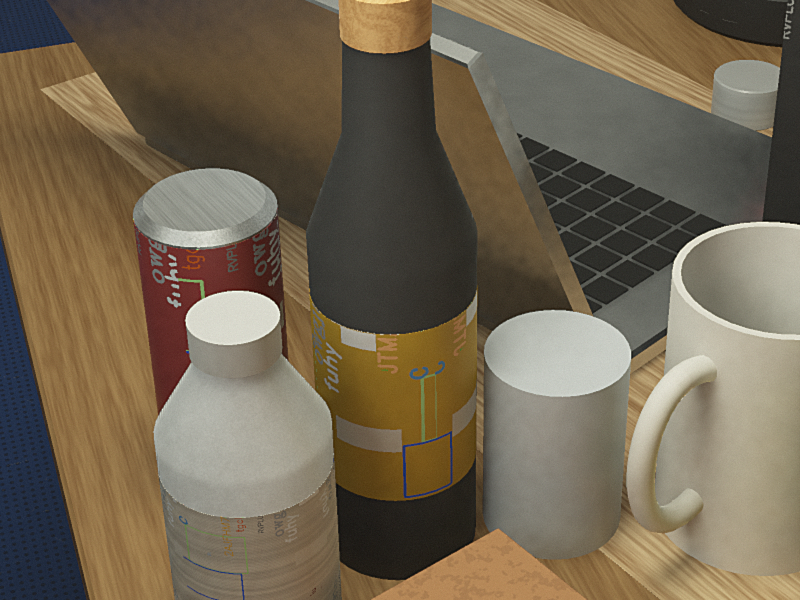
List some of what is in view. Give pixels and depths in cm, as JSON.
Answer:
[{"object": "cylinder", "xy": [555, 431], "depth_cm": 62.3}, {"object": "laptop", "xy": [565, 113], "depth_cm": 93.1}]

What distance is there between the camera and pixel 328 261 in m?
0.58

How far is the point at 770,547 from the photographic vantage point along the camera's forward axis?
64.1cm

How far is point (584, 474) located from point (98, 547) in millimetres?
192

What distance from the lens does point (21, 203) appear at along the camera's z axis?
88.8 centimetres

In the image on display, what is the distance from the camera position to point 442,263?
578 mm

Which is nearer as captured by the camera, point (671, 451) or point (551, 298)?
point (671, 451)

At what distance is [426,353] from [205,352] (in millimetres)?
90

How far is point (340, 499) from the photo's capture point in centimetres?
64.1

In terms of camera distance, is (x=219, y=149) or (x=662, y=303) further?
(x=219, y=149)

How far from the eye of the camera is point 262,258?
0.62m

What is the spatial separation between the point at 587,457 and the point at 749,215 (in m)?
0.25

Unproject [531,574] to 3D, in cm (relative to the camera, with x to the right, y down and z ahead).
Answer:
(4.6, 9.6, 60.1)

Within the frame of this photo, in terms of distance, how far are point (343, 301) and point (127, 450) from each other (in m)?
0.18

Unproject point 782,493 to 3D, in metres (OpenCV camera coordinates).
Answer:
(0.140, 0.071, 0.626)

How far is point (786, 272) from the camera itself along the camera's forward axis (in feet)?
2.16

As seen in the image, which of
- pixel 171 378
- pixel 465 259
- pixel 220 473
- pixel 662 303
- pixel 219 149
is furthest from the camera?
pixel 219 149

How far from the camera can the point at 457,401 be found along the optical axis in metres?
0.61
